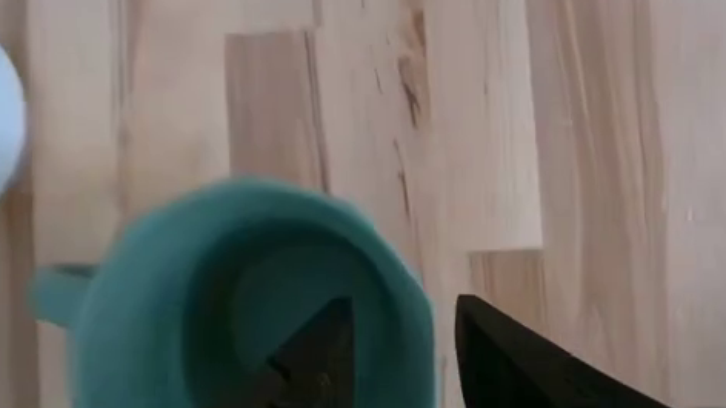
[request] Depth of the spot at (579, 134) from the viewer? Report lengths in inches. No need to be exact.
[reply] 8 inches
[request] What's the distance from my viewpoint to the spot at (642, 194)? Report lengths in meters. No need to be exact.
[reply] 0.21 meters
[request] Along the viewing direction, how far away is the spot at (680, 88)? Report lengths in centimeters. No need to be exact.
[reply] 22 centimeters
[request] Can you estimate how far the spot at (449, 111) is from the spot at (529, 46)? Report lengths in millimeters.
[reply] 45 millimeters
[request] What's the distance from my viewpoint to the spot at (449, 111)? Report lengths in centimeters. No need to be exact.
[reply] 22 centimeters
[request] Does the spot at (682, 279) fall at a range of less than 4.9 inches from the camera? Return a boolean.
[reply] False
